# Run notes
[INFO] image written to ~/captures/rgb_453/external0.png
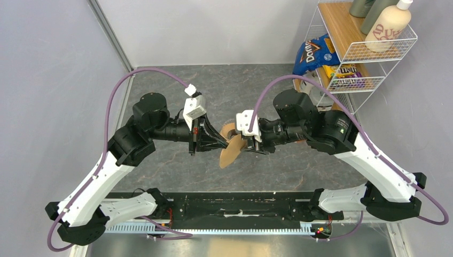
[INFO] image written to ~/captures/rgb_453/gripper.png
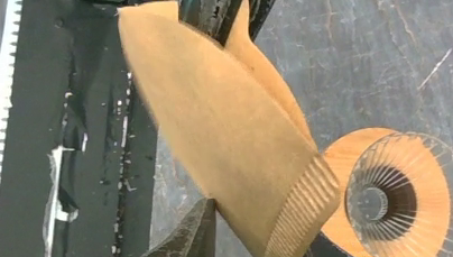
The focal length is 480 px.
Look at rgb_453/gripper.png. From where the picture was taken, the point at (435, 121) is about 546 mm away.
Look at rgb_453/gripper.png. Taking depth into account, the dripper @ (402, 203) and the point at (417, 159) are 37 mm apart.
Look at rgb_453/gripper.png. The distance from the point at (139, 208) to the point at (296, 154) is 409 mm.
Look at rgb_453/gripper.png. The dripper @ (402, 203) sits 376 mm from the camera.
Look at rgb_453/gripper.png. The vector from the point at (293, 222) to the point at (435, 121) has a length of 495 mm.
